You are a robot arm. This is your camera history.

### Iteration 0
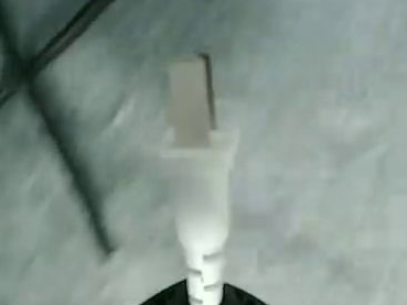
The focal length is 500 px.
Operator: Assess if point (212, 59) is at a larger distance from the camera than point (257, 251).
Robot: no

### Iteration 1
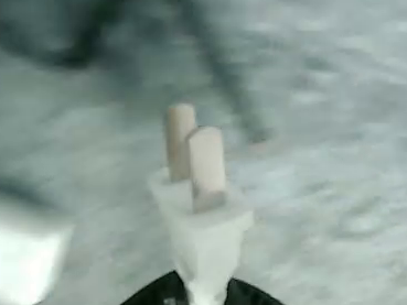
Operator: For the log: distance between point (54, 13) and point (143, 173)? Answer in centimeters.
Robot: 5.6 centimetres or so.

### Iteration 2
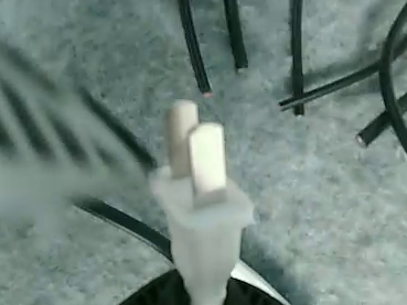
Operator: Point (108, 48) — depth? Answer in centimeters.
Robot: Depth: 17.7 centimetres.
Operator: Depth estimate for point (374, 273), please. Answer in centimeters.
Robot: The camera is 17.0 centimetres from point (374, 273).

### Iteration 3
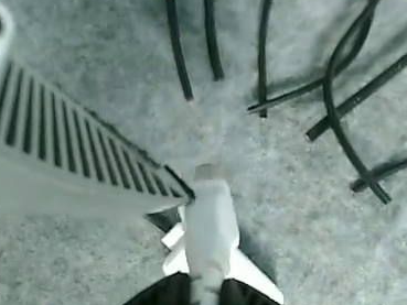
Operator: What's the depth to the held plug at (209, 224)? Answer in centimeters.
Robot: 13.1 centimetres.
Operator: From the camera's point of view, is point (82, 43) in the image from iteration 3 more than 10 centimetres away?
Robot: yes
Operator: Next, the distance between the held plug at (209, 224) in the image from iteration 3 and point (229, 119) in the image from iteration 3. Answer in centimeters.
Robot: ~10.9 centimetres
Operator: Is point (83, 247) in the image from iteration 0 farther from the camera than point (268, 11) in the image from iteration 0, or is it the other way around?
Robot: Point (83, 247) in the image from iteration 0 is further.
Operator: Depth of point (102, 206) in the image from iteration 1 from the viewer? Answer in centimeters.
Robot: Point (102, 206) in the image from iteration 1 sits about 17.7 centimetres away.
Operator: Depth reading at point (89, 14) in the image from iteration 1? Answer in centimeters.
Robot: About 16.0 centimetres from the camera.
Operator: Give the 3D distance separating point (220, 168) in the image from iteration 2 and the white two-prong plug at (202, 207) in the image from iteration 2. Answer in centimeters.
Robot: Just about 0.8 centimetres.
